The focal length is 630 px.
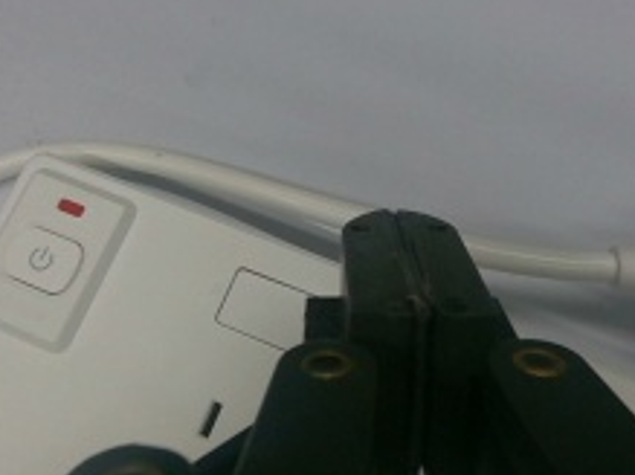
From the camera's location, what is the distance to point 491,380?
7.0 cm

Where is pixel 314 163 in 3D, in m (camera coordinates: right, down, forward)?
(-0.001, -0.021, 0.178)

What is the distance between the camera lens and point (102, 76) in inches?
7.58

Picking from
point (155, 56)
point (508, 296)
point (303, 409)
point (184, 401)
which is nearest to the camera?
point (303, 409)

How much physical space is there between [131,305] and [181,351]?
0.016 m

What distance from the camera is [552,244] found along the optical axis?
0.544 ft

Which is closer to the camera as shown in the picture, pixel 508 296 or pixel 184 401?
pixel 184 401

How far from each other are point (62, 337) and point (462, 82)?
0.414ft

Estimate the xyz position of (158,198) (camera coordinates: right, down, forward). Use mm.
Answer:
(-38, -10, 154)

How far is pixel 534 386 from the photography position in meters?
0.067

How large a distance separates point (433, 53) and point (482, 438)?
13.6cm

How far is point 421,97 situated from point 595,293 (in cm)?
7.2

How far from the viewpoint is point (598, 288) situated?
16.1 cm

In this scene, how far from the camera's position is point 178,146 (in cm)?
18.4

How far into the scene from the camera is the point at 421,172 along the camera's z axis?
0.175 meters

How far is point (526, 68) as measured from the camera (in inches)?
7.13

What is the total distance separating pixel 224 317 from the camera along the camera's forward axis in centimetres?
14.3

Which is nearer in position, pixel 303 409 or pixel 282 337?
pixel 303 409

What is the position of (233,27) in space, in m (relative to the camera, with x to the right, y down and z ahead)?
(-0.026, -0.065, 0.193)

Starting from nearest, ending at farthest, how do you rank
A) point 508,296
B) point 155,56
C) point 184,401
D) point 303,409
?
point 303,409 → point 184,401 → point 508,296 → point 155,56

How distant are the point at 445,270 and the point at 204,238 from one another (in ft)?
0.256

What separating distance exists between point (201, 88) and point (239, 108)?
0.045ft

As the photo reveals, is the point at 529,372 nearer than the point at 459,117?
Yes
